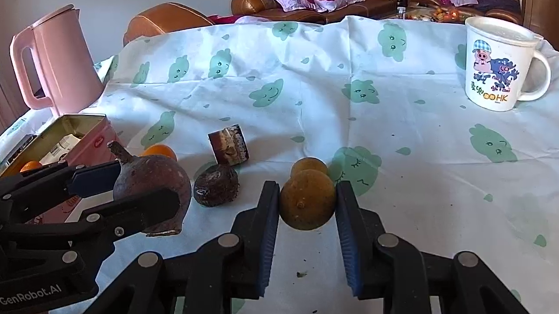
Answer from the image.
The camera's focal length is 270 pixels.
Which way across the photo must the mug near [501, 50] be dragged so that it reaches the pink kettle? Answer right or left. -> left
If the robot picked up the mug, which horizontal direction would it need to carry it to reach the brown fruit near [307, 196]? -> left
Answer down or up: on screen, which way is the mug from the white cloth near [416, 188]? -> up
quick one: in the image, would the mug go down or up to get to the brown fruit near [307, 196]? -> down
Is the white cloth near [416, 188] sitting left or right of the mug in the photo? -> left
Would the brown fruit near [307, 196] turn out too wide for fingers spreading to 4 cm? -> no
